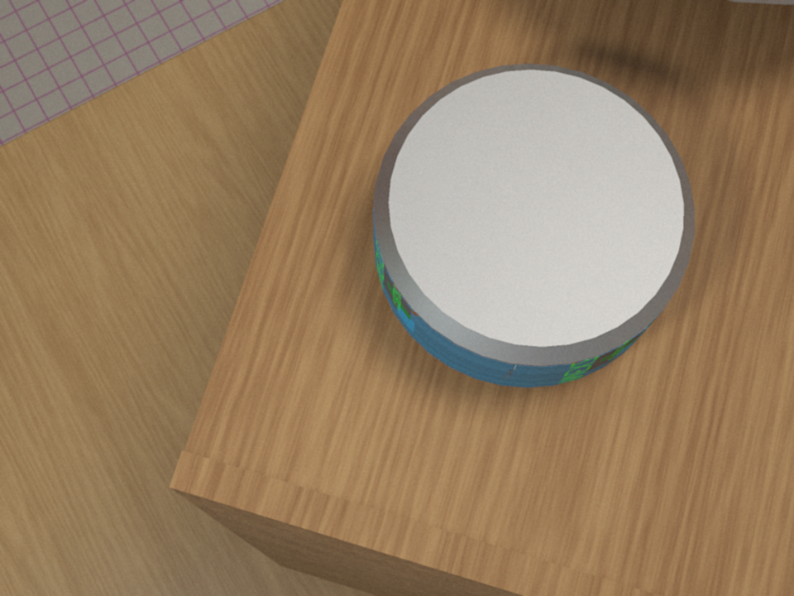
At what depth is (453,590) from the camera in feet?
1.237

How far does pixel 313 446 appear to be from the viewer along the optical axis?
0.315 metres

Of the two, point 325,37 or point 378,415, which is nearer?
point 378,415

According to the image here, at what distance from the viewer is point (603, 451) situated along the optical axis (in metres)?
0.315

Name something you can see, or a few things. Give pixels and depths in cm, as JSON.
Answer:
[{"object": "can", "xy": [530, 224], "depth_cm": 29.6}]

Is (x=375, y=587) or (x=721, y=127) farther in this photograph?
(x=375, y=587)

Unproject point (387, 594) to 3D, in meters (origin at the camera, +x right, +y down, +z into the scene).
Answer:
(-0.005, 0.152, 0.588)

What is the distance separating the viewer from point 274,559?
1.915 ft

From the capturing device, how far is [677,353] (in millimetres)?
323

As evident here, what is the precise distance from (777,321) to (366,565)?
159 millimetres

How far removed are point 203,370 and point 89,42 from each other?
87.3 cm

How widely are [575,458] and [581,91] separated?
0.327 feet

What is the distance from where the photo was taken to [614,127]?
0.305 metres

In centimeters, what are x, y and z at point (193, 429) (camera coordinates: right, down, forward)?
(-5.6, 3.6, 31.5)

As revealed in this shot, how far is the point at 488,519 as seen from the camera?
0.310m

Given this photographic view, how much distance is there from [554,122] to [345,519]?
0.394ft

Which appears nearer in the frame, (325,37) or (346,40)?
(346,40)

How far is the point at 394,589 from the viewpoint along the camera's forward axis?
505 millimetres
